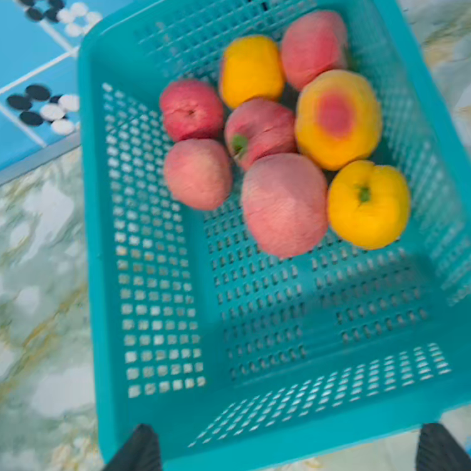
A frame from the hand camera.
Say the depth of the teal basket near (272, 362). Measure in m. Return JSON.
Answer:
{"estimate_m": 0.346}
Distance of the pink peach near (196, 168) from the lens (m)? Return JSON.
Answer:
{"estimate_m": 0.359}
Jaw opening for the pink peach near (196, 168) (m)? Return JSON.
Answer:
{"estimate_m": 0.059}
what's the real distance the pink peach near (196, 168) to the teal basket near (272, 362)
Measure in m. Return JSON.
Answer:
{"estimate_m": 0.164}
